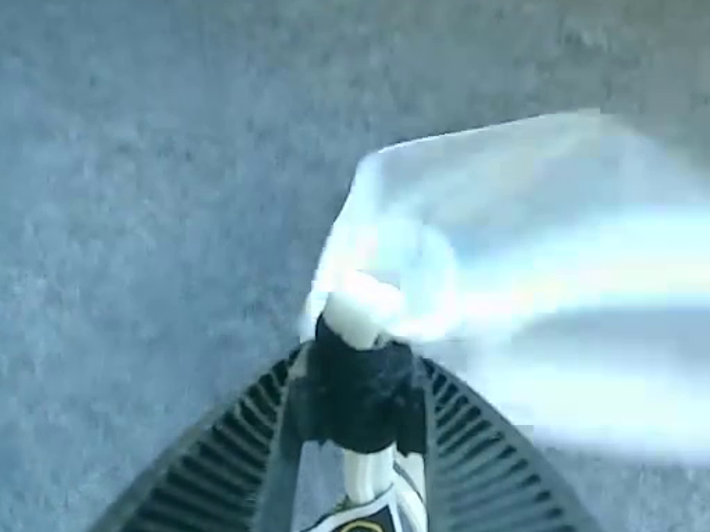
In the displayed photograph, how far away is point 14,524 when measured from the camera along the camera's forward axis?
28.2 centimetres

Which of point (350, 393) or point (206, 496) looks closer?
point (206, 496)

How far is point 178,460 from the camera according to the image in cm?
9.2

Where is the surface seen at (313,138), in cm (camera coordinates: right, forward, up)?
(-2.2, 33.6, 6.9)

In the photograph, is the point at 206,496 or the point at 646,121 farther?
the point at 646,121

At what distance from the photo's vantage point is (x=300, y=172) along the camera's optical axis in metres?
0.329

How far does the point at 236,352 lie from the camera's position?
0.297 m

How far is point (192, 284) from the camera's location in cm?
31.3

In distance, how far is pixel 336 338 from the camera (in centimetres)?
11.5

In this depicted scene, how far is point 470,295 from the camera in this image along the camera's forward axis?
292mm

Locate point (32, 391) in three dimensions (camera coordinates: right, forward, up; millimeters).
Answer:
(-149, 304, -58)

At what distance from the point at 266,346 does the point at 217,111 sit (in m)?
0.139

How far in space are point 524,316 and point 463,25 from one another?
6.87 inches

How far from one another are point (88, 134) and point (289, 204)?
12.6 centimetres

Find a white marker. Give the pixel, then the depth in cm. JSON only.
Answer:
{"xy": [357, 400], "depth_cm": 11.5}

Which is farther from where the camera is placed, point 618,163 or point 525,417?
point 618,163

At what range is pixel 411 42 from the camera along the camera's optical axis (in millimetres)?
352

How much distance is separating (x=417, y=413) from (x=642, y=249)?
222 millimetres
